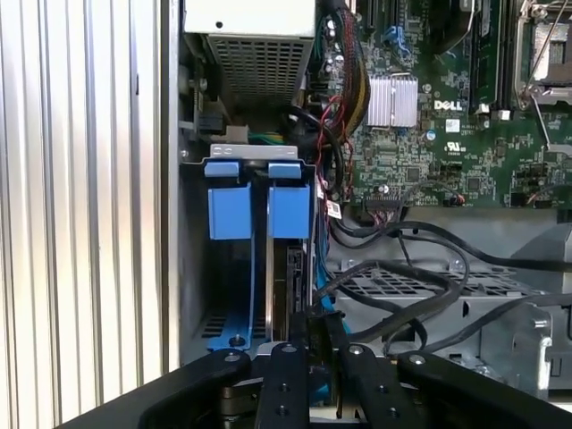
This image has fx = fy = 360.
Between pixel column 459, row 249 and pixel column 501, row 390, which is nearer the lens? Use a full sentence.
=> Of pixel column 501, row 390 and pixel column 459, row 249, the lower depth value goes to pixel column 501, row 390.
Between the motherboard at column 430, row 134 and pixel column 189, row 316, which is nearer the lens? Use a full sentence.
=> Of pixel column 189, row 316 and the motherboard at column 430, row 134, the lower depth value goes to pixel column 189, row 316.
Between pixel column 207, row 151 and pixel column 386, row 129, which is nearer the lens? Use a full sentence.
=> Of pixel column 386, row 129 and pixel column 207, row 151, the lower depth value goes to pixel column 207, row 151.
What's the straight distance from pixel column 386, row 129 over to the motherboard at column 430, row 134 in cm? Use a full sentence.
=> Measured in 3D, the distance from pixel column 386, row 129 to the motherboard at column 430, row 134 is 4.0 centimeters.
Let me know the depth of pixel column 216, row 272. Answer in cm. Use a full sentence.
=> The camera sees pixel column 216, row 272 at a depth of 30.7 centimeters.
Distance of pixel column 459, row 249 relative to pixel column 501, row 390 in cm? Use a full sentence.
=> The Euclidean distance from pixel column 501, row 390 to pixel column 459, row 249 measures 27.9 centimeters.
Need depth of pixel column 136, row 193 from the camera. Answer in cm. Use a full sentence.
=> The picture puts pixel column 136, row 193 at a depth of 32.4 centimeters.
